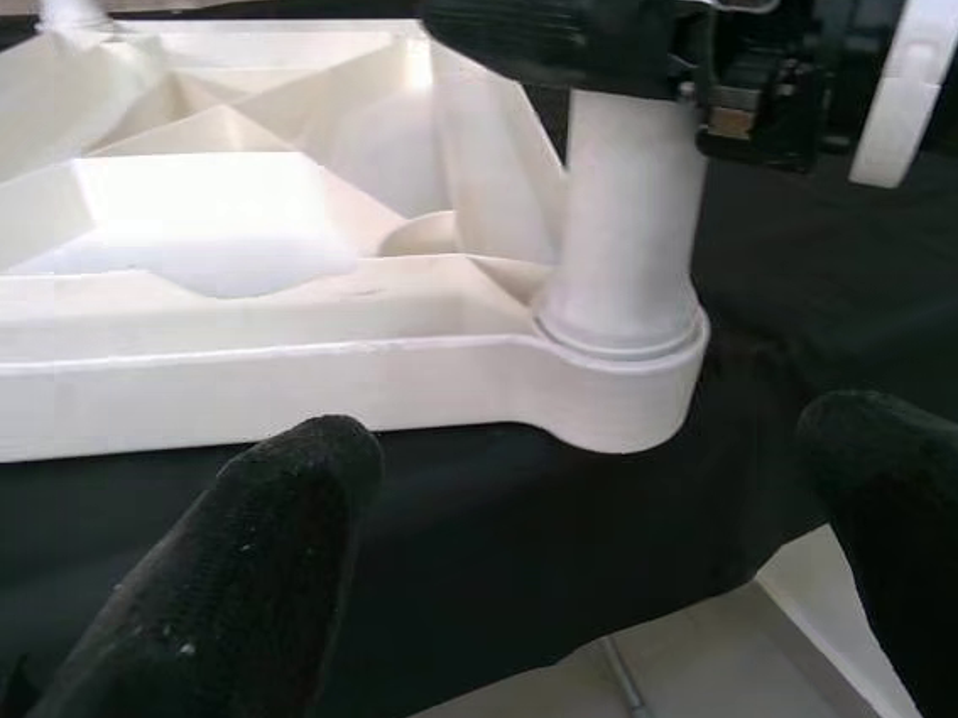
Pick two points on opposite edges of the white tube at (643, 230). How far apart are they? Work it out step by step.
Real span ≈ 4.1 cm
Edges: (567, 218), (694, 239)
Apparent span = √((694 − 567)² + (239 − 218)²) = 129 px
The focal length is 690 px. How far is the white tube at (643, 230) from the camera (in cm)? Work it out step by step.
Distance = focal length × real span ÷ apparent span = 690 × 4.1 ÷ 129 = 21.9 cm
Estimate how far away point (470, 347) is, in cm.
23.7
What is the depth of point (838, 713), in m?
0.820
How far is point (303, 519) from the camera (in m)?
0.074
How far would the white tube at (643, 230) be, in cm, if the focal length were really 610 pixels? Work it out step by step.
Distance = focal length × real span ÷ apparent span = 610 × 4.1 ÷ 129 = 19.4 cm
